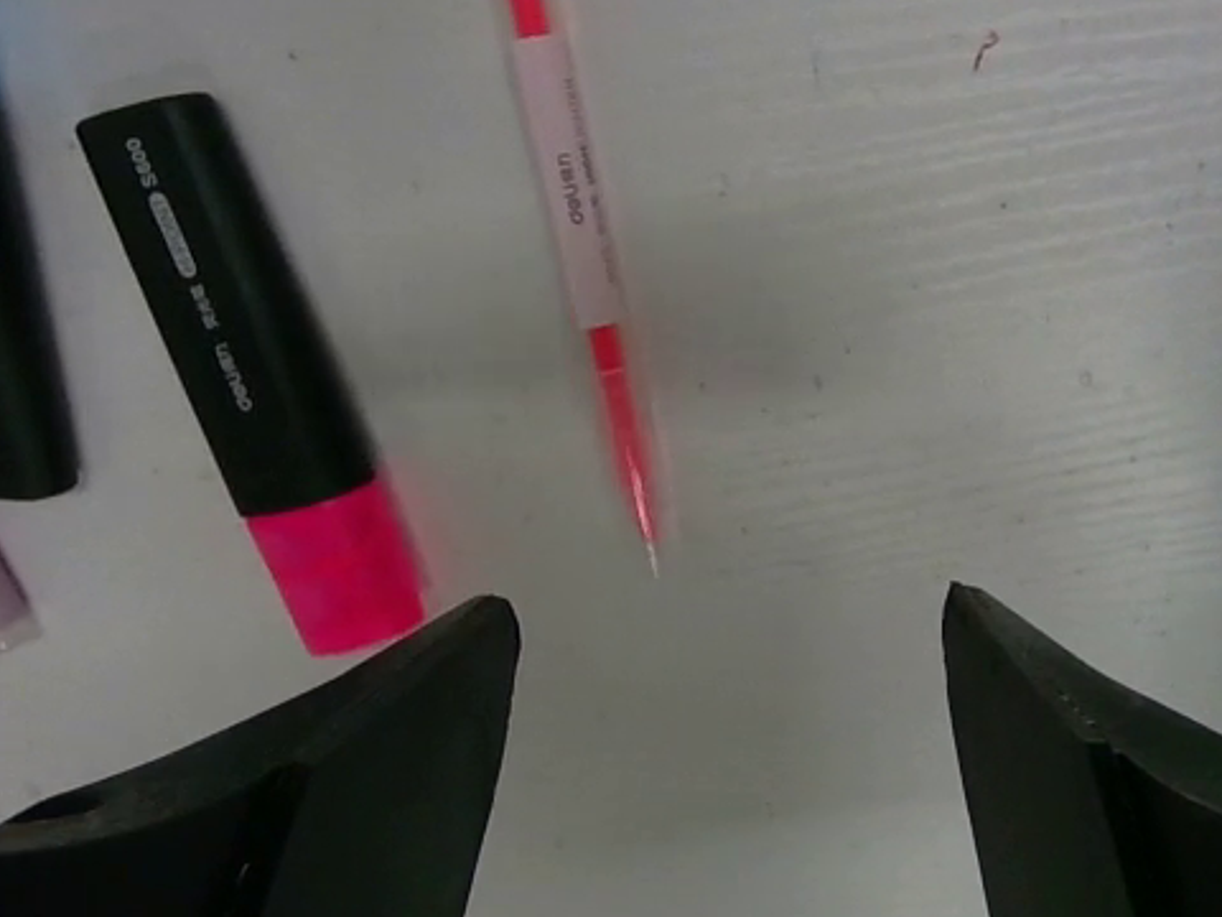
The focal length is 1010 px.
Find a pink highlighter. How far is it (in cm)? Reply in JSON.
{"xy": [276, 411], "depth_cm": 18.0}
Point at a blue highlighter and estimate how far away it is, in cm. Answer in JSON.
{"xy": [8, 436], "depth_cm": 18.7}
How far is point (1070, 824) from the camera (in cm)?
8.8
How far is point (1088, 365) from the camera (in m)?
0.189
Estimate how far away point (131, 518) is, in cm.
20.6
